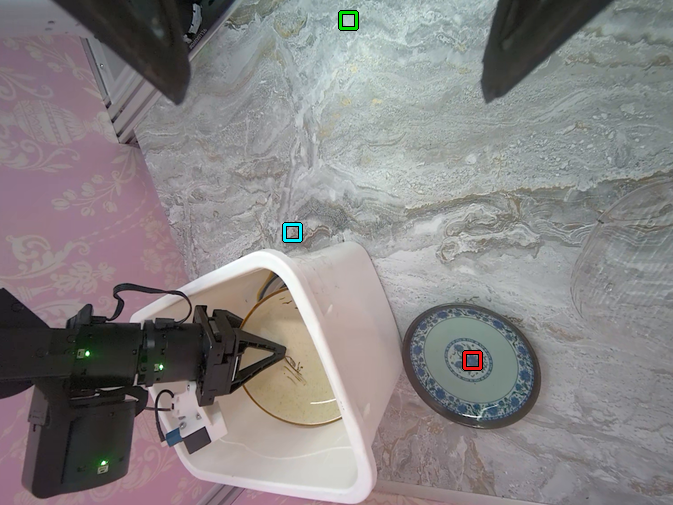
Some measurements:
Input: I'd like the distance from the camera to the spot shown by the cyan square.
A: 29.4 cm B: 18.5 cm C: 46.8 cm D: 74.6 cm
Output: C
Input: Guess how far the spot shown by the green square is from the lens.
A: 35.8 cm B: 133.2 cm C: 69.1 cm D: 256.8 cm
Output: A
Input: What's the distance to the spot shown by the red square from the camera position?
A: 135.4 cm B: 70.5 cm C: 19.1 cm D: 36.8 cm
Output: D
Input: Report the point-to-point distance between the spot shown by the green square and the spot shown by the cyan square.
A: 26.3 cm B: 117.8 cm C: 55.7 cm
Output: A
